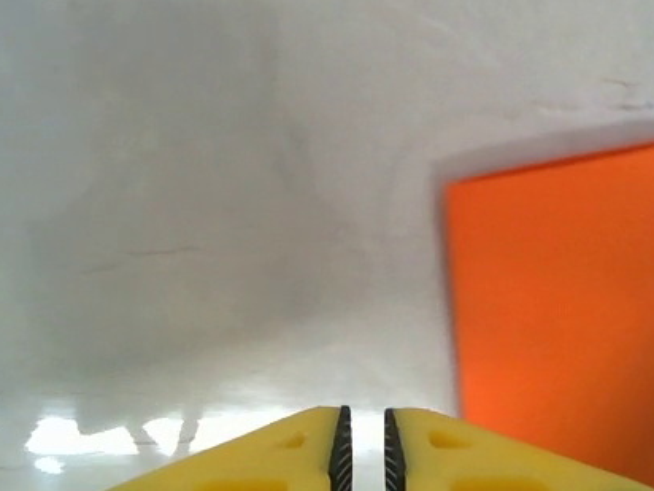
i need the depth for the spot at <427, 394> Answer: 12.3cm
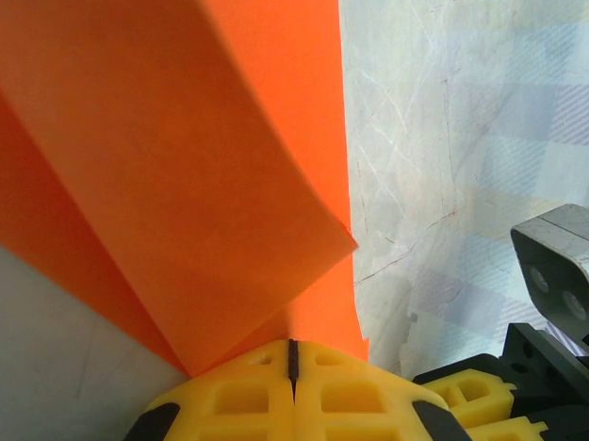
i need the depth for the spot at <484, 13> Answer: 13.2cm
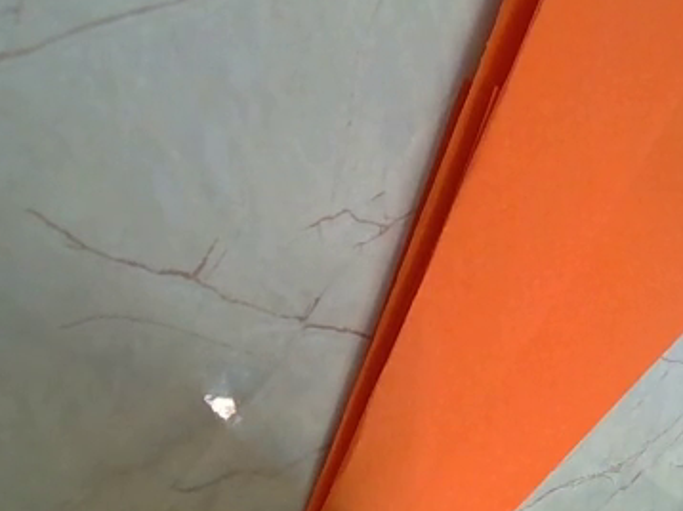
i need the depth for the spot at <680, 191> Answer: 13.0cm
